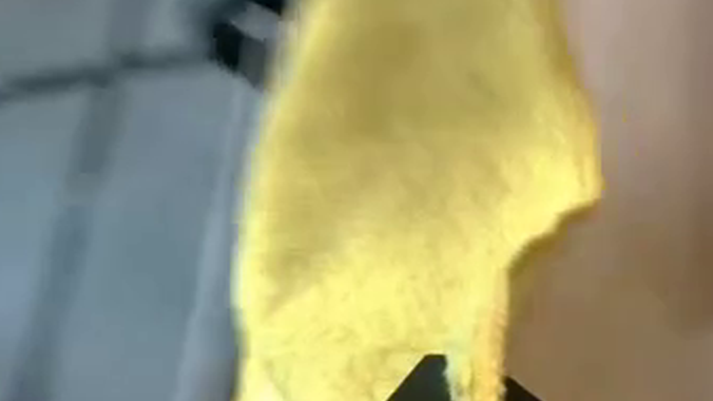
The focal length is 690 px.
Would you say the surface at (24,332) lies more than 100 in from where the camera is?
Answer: No
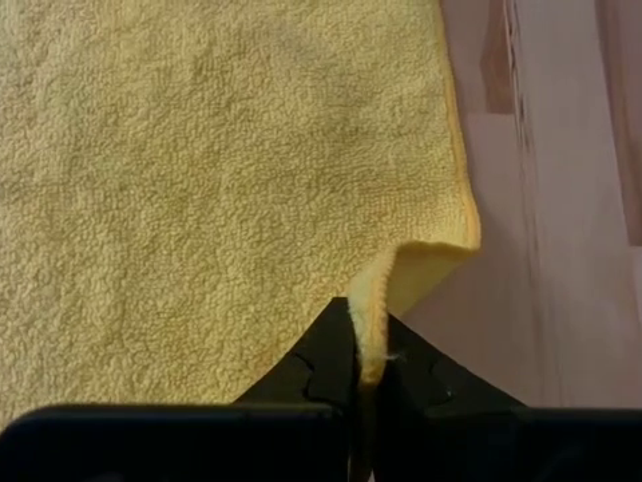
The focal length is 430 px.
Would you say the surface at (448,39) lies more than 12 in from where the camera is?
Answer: No
